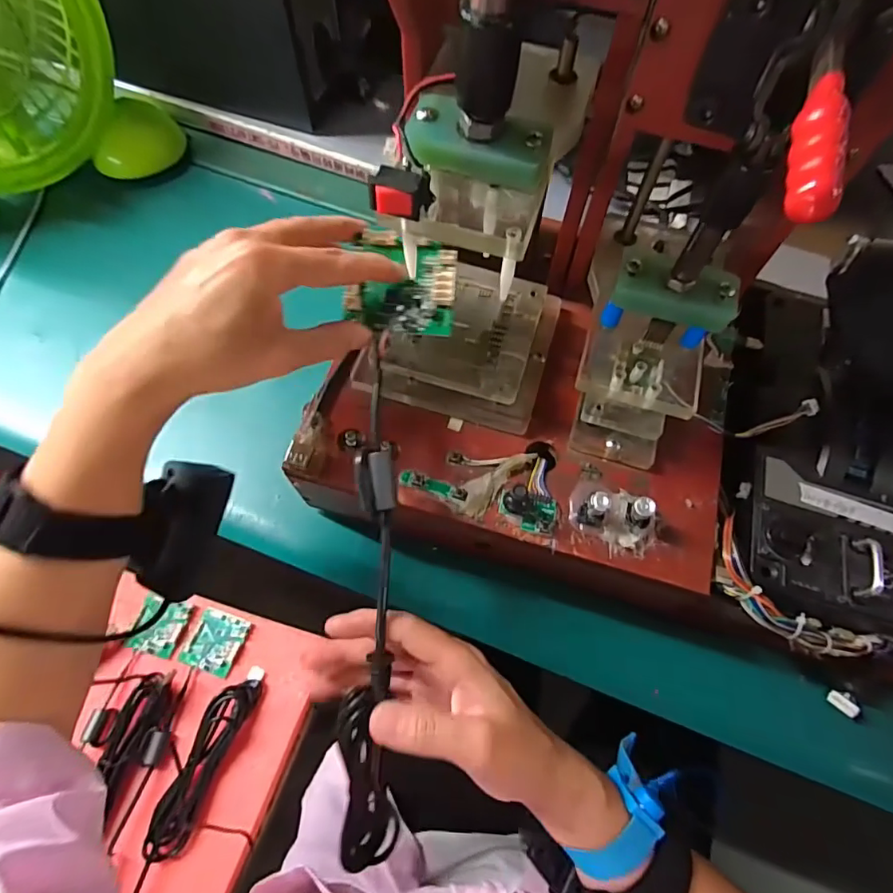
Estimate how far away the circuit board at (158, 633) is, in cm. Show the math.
Edge pixels: (186, 602), (160, 659)
True size ~ 6.9 cm
Apparent size = sqrt((186 - 160)**2 + (659 - 602)**2) = 63 px
Focal length ~ 500 px
Depth = focal length * true size / apparent size = 500 * 6.9 / 63 = 54.8 cm
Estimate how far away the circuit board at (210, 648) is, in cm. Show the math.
Edge pixels: (231, 613), (200, 671)
True size ~ 7.2 cm
Apparent size = sqrt((231 - 200)**2 + (671 - 613)**2) = 66 px
Depth = focal length * true size / apparent size = 500 * 7.2 / 66 = 54.5 cm
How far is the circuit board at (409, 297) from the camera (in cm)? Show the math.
Edge pixels: (343, 298), (455, 298)
True size ~ 6.0 cm
Apparent size = 455 - 343 = 112 px
Depth = focal length * true size / apparent size = 500 * 6.0 / 112 = 26.8 cm
